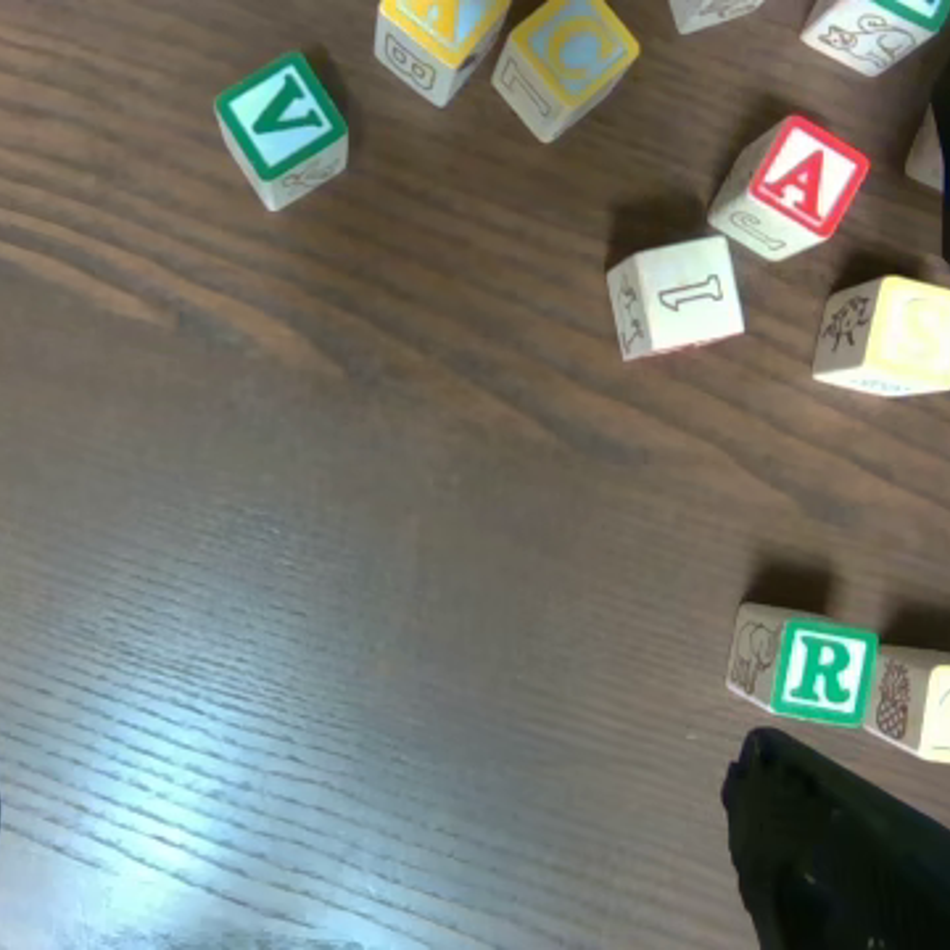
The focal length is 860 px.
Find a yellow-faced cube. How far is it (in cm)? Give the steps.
Pixel: (895, 320)
Opposite edges: (880, 395), (905, 282)
Size in the image = √((905 - 880)² + (395 - 282)²) = 116 px
True size ≈ 3.5 cm
Distance from the camera = focal length · true size / size in the image = 860 · 3.5 / 116 = 25.9 cm
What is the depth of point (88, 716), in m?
0.284
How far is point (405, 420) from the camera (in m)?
0.285
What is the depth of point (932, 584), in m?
0.291
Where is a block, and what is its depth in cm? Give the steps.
Pixel: (281, 120)
Opposite edges: (238, 159), (330, 102)
Size in the image = √((330 - 238)² + (159 - 102)²) = 108 px
True size ≈ 3.2 cm
Distance from the camera = focal length · true size / size in the image = 860 · 3.2 / 108 = 25.5 cm
